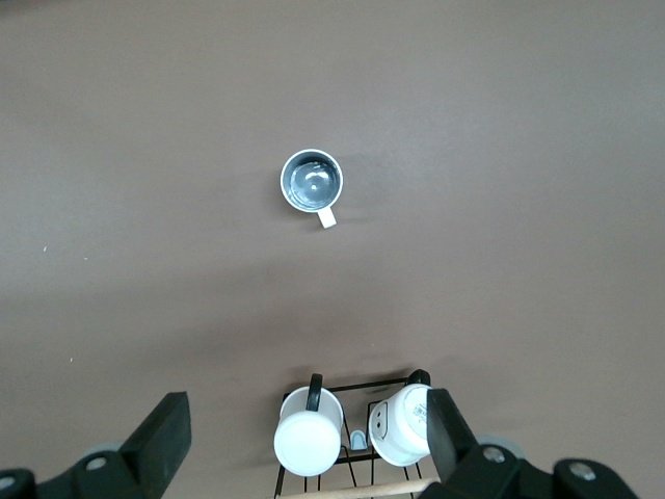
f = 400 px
Quick check: width of the cup near (308,436)? [inches] Leave out the unit.

3.2

Could you estimate how far the cup near (308,436) is from the camera? [inches] Leave out the unit.

20.3

